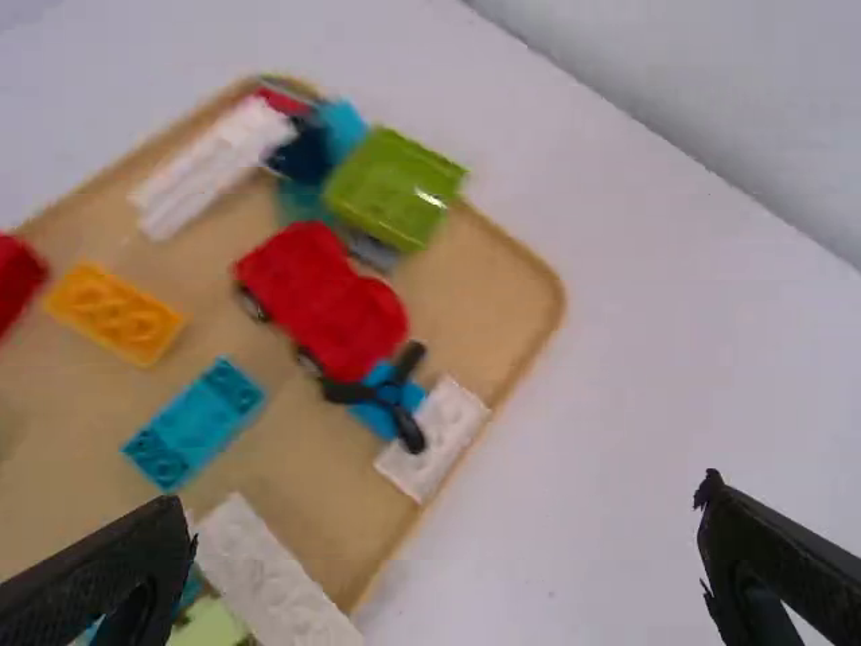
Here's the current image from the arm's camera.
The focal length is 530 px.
Test: the orange brick width greater than 5 centimeters? Return a boolean.
=> false
What's the span of the orange brick along its longest direction? Use cm.
=> 6.7
What's the camera depth reading for the tray? Use cm.
=> 33.8
How far does the orange brick lie from the point of view of this shot? Use cm.
=> 26.5
I want to know how far the tray located at (471, 276) is from the orange brick located at (115, 314). Use cm.
=> 20.1
